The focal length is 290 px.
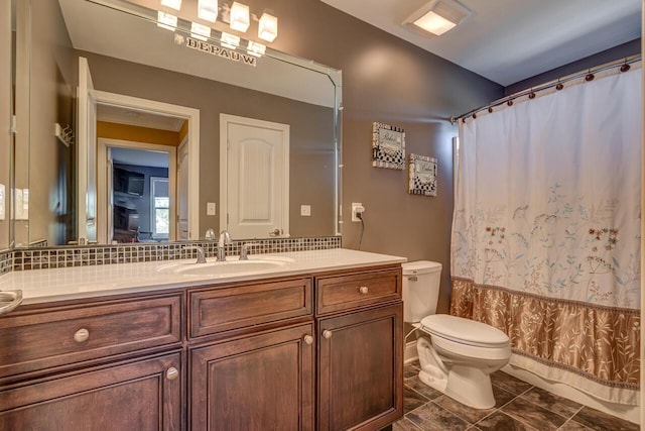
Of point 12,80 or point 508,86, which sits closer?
point 12,80

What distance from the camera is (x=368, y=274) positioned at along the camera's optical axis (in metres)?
1.38

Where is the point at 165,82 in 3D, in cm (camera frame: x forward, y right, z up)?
(141, -76, 65)

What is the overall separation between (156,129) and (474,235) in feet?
7.55

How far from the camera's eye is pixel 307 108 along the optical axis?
6.02 feet

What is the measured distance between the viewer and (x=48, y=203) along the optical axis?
116cm

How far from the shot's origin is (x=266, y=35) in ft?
5.36

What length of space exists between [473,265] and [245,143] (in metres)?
1.98

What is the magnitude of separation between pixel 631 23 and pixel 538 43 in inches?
19.8

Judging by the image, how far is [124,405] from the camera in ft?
2.80

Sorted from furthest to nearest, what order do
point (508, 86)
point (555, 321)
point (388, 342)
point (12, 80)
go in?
point (508, 86)
point (555, 321)
point (388, 342)
point (12, 80)

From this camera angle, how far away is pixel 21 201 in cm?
106

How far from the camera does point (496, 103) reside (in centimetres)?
220

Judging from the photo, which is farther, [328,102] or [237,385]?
[328,102]

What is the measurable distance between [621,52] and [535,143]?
1.10m

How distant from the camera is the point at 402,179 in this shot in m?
2.23

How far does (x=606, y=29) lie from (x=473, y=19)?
969mm

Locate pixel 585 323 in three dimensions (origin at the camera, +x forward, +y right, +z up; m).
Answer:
(1.75, 1.59, -0.65)

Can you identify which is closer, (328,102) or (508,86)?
(328,102)

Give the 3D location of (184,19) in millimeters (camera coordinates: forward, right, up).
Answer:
(1415, -671, 954)

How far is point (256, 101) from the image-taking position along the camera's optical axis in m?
1.66

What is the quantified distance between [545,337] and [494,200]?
985 mm

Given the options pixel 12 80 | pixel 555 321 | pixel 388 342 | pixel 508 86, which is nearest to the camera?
pixel 12 80
